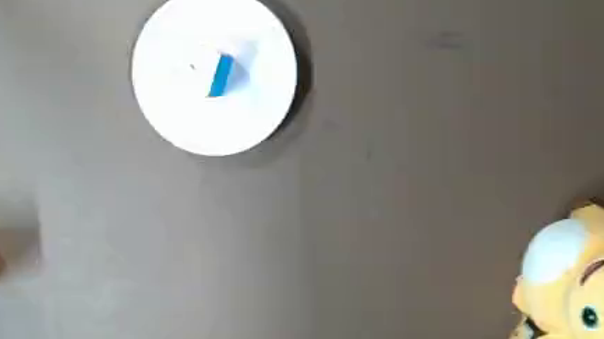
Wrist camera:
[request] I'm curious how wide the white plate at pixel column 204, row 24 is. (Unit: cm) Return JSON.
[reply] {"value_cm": 18.5}
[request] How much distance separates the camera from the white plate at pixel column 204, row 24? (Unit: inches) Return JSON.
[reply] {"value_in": 23.7}
